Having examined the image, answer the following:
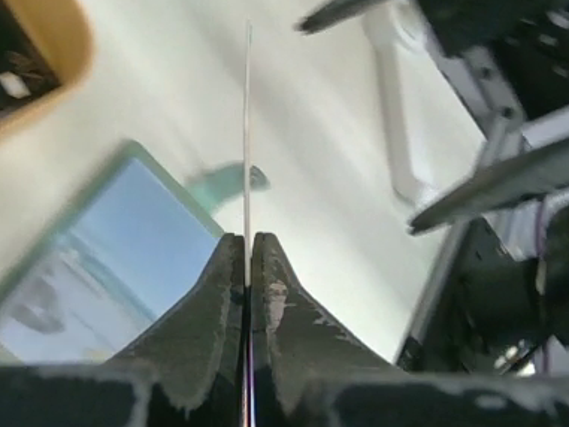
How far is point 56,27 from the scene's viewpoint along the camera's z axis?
31.0 cm

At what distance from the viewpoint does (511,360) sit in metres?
0.53

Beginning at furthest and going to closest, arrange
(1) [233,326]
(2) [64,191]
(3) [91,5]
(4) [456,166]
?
(4) [456,166], (3) [91,5], (2) [64,191], (1) [233,326]

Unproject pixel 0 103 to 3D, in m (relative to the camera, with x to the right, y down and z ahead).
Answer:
(-0.125, -0.048, 0.275)

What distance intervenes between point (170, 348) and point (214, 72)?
14.12 inches

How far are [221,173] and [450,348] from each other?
0.738ft

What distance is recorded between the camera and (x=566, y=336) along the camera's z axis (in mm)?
457

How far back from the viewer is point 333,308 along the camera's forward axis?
42.6cm

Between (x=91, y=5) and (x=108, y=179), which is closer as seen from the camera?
(x=108, y=179)

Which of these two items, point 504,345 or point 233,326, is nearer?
point 233,326

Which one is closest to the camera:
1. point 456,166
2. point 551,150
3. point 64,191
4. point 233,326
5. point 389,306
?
point 233,326

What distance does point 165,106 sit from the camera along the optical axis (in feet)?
1.25

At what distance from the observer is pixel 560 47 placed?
9.99 inches

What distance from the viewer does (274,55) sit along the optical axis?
47.3 cm

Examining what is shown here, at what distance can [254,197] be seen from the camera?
40.8 centimetres

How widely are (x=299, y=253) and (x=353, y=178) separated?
0.10 metres

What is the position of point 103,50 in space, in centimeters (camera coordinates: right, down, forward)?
(-10.4, -9.4, 36.1)

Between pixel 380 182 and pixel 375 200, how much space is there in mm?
20

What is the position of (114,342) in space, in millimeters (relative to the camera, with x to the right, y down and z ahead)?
(-77, 58, 293)

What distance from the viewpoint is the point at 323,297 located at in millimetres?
423

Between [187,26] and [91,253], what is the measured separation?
0.18m

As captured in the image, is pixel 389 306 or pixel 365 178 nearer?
pixel 389 306

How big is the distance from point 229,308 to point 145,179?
0.844 feet
